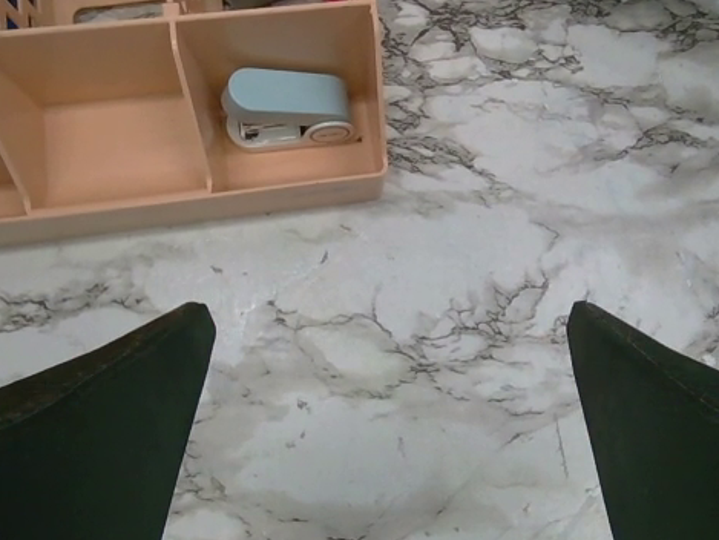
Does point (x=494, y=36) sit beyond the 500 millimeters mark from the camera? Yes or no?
No
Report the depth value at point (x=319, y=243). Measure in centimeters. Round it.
32
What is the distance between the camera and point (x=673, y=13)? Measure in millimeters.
347
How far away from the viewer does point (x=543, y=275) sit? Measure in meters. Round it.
0.32
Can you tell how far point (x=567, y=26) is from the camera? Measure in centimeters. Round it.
34
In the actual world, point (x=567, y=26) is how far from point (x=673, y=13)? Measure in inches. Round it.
3
